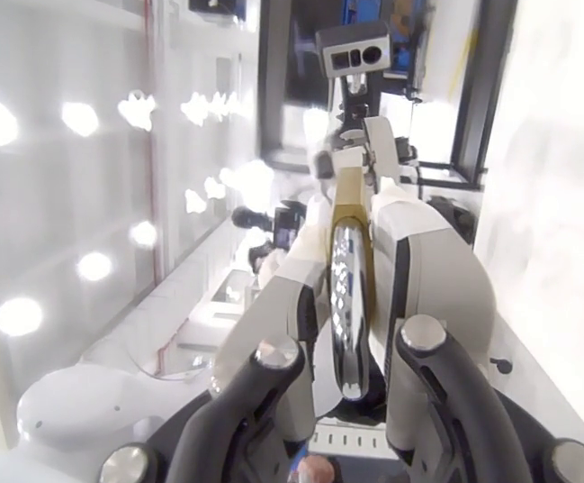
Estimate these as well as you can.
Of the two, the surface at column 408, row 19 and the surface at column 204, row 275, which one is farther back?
the surface at column 204, row 275
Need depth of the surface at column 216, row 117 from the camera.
6.01 metres
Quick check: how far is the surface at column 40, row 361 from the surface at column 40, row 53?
3.05 metres
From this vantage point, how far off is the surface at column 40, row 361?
4.85 metres
